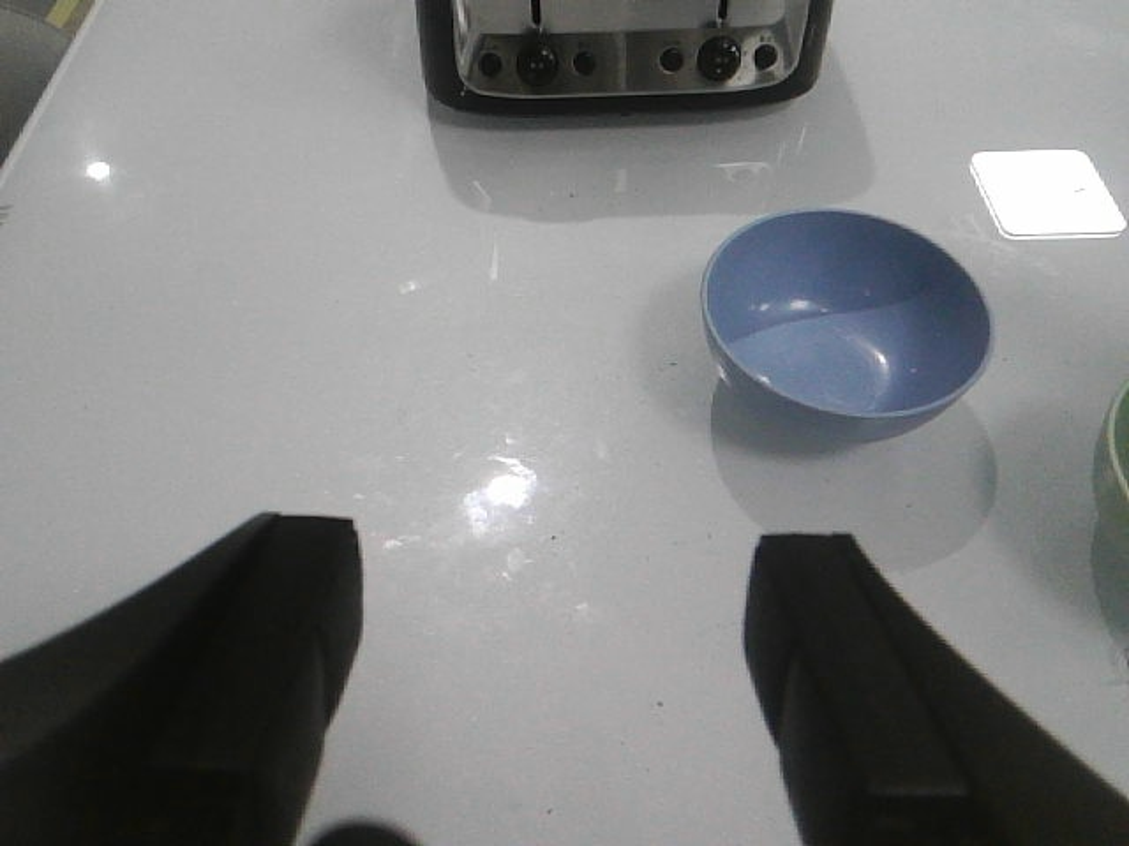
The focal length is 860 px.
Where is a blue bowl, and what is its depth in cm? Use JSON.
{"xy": [849, 326], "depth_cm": 46.9}
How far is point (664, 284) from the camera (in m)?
0.50
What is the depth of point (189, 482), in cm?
42.2
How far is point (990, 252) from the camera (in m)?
0.51
